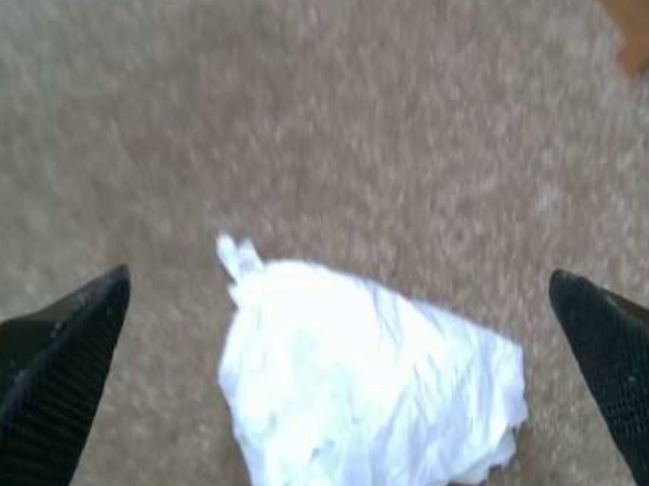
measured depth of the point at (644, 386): 3.6 inches
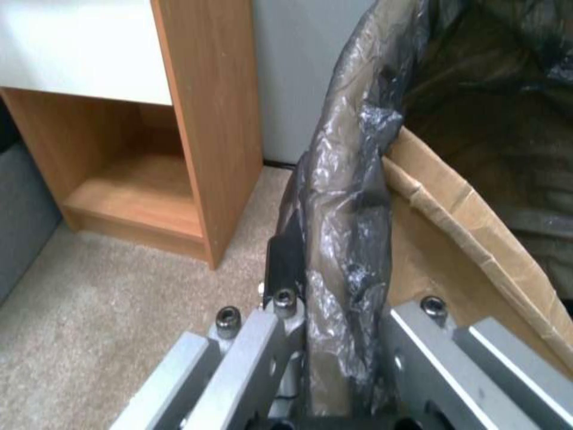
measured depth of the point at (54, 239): 23.8 inches
